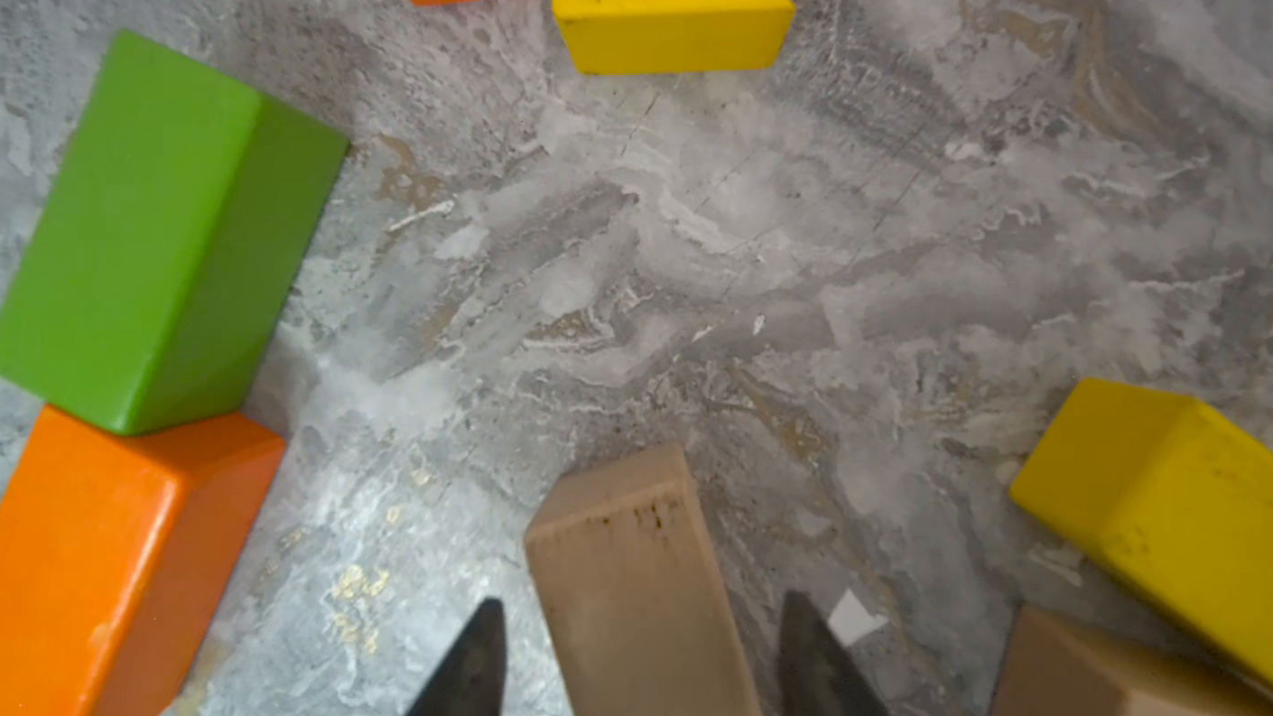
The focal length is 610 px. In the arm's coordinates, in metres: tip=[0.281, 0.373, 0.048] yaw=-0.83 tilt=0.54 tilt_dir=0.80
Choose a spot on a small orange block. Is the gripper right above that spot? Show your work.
Small orange block: at (120, 528)
Spot straight below the gripper: (657, 554)
Gap right in the picture ~ -0.093 m
Gap up in the picture ~ 0.011 m
Picture right, in the arm's axes = (cos(yaw), sin(yaw)) = (cos(-0.83), sin(-0.83)) = (0.675, -0.738)
Picture up, in the arm's axes = (-sin(yaw), cos(yaw)) = (0.738, 0.675)
Move = gap right * picture right + gap up * picture up = -0.093 * (0.675, -0.738) + 0.011 * (0.738, 0.675) = (-0.055, 0.076) m
Target = tip + move = (0.281, 0.373) + (-0.055, 0.076) = (0.226, 0.449) m
Length of the move = sqrt((-0.055)**2 + 0.076**2) = 0.094 m
Lined up (within 0.02 m)? 0.094 >= 0.02, so no
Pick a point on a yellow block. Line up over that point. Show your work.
Yellow block: at (1192, 513)
Spot straight below the gripper: (657, 554)
Gap right in the picture ~ 0.088 m
Gap up in the picture ~ 0.017 m
Picture right, in the arm's axes = (cos(yaw), sin(yaw)) = (cos(-0.83), sin(-0.83)) = (0.675, -0.738)
Picture up, in the arm's axes = (-sin(yaw), cos(yaw)) = (0.738, 0.675)
Move = gap right * picture right + gap up * picture up = 0.088 * (0.675, -0.738) + 0.017 * (0.738, 0.675) = (0.072, -0.053) m
Target = tip + move = (0.281, 0.373) + (0.072, -0.053) = (0.353, 0.320) m
Length of the move = sqrt(0.072**2 + (-0.053)**2) = 0.089 m
Lined up before the move (within 0.02 m)? 0.089 >= 0.02, so no
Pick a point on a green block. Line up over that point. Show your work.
Green block: at (138, 313)
Spot straight below the gripper: (657, 554)
Gap right in the picture ~ -0.089 m
Gap up in the picture ~ 0.046 m
Picture right, in the arm's axes = (cos(yaw), sin(yaw)) = (cos(-0.83), sin(-0.83)) = (0.675, -0.738)
Picture up, in the arm's axes = (-sin(yaw), cos(yaw)) = (0.738, 0.675)
Move = gap right * picture right + gap up * picture up = -0.089 * (0.675, -0.738) + 0.046 * (0.738, 0.675) = (-0.026, 0.097) m
Target = tip + move = (0.281, 0.373) + (-0.026, 0.097) = (0.255, 0.470) m
Length of the move = sqrt((-0.026)**2 + 0.097**2) = 0.100 m
Lined up before the move (within 0.02 m)? 0.100 >= 0.02, so no
